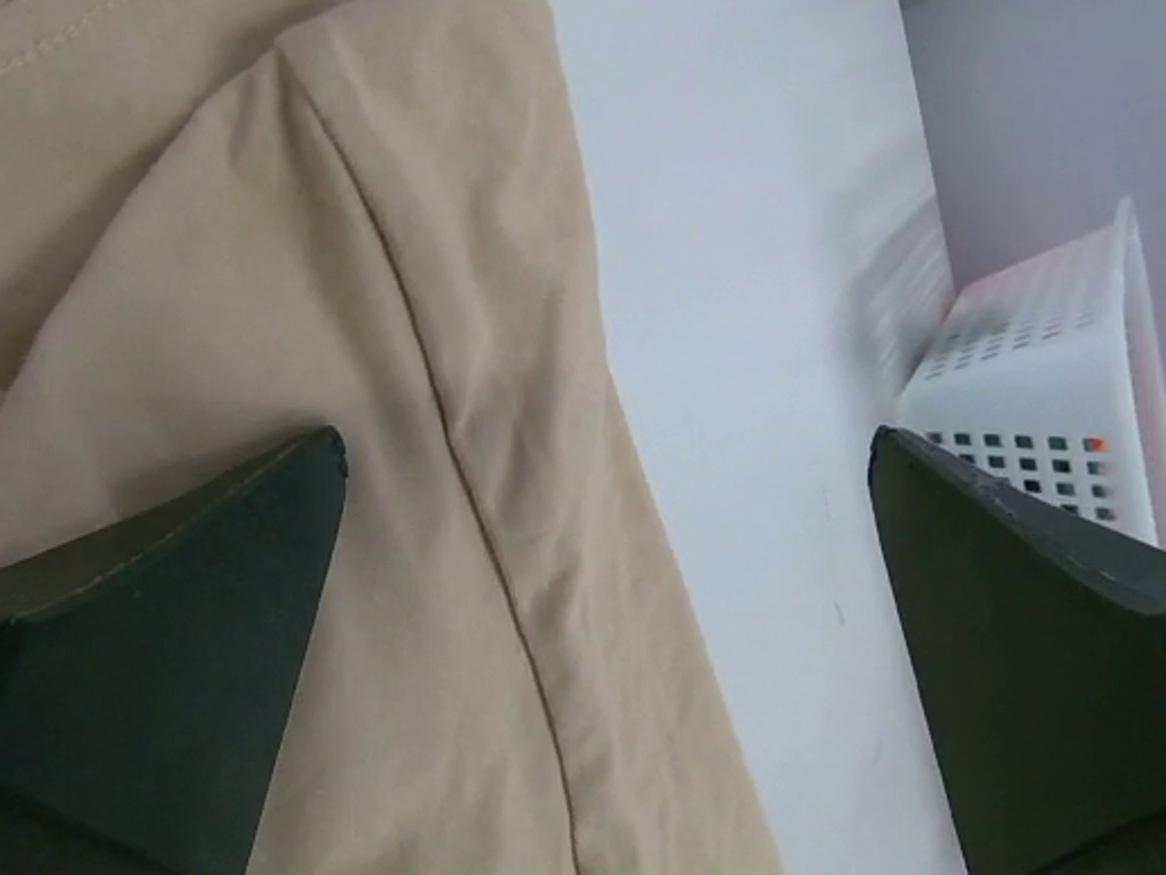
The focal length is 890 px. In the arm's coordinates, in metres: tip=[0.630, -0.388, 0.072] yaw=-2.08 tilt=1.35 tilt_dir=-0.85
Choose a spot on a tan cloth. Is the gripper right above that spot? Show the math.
Tan cloth: at (227, 245)
Going straight down, the gripper lands at: (423, 468)
Error right in the image ≈ -0.045 m
Error up in the image ≈ 0.032 m
Image right, in the arm's axes = (cos(yaw), sin(yaw)) = (cos(-2.08), sin(-2.08)) = (-0.487, -0.873)
Image up, in the arm's axes = (-sin(yaw), cos(yaw)) = (0.873, -0.487)
Move = error right × image right + error up × image up = -0.045 × (-0.487, -0.873) + 0.032 × (0.873, -0.487) = (0.050, 0.024) m
New position = tip + move = (0.630, -0.388) + (0.050, 0.024) = (0.680, -0.364) m
Distance to move = √(0.050² + 0.024²) = 0.055 m
Lined up (within 0.02 m)? 0.055 ≥ 0.02, so no
